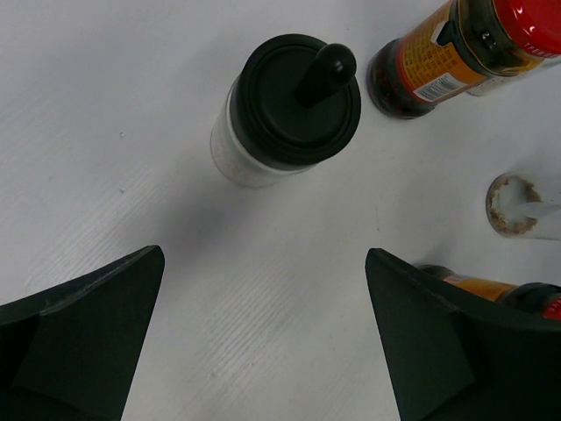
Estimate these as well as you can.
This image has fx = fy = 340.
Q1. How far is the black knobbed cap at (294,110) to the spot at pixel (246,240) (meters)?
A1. 0.127 m.

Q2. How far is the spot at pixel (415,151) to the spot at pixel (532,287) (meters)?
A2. 0.146 m.

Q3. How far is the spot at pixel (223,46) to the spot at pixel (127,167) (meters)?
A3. 0.114 m.

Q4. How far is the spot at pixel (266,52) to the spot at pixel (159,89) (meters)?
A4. 0.121 m.

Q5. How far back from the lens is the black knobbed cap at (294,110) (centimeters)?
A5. 14.9 cm.

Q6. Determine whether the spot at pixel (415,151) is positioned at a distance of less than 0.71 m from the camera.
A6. Yes.

